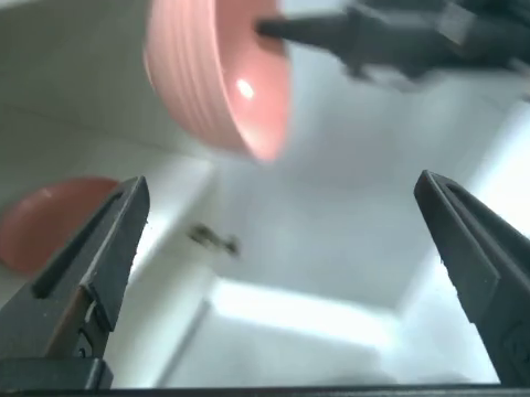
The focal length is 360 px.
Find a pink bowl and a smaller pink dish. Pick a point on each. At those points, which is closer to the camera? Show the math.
Pink bowl: pixel (212, 106), depth ~ 23.1 cm
Smaller pink dish: pixel (43, 220), depth ~ 48.9 cm
Depths: 23.1 < 48.9
Closer to the camera: pink bowl
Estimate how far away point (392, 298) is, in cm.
74.5
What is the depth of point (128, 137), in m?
0.657
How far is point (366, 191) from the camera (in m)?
0.589
